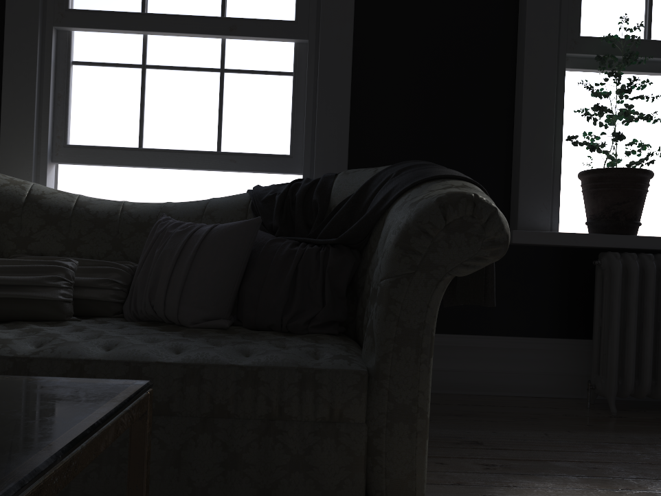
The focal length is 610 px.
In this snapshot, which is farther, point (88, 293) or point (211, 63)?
point (211, 63)

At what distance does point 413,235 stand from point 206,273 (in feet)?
2.95

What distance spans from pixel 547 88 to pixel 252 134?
5.32 ft

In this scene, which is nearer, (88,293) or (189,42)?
(88,293)

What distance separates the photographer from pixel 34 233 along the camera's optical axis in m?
2.66

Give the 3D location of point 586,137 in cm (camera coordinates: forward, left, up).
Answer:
(340, -143, 61)

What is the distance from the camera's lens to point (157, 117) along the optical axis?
336cm

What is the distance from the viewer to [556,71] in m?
3.31

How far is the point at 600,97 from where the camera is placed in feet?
10.5

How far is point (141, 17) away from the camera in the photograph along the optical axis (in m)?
3.28

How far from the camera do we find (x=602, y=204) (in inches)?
125

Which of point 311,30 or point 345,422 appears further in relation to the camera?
point 311,30

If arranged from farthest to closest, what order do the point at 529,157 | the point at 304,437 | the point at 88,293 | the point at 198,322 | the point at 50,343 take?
the point at 529,157
the point at 88,293
the point at 198,322
the point at 50,343
the point at 304,437

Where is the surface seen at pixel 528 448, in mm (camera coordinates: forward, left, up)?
(2439, -795, -806)

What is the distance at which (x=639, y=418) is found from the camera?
2996 mm

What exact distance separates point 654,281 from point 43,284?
9.20 ft

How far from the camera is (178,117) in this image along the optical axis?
3361mm

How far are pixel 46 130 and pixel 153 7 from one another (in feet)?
2.87

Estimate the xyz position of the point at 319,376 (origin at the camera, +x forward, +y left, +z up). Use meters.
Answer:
(1.74, 0.03, -0.37)

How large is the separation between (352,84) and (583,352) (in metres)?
1.99

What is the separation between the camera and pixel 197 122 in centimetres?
336

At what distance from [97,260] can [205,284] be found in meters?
0.67

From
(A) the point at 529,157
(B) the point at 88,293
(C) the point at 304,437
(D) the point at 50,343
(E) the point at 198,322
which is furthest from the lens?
(A) the point at 529,157
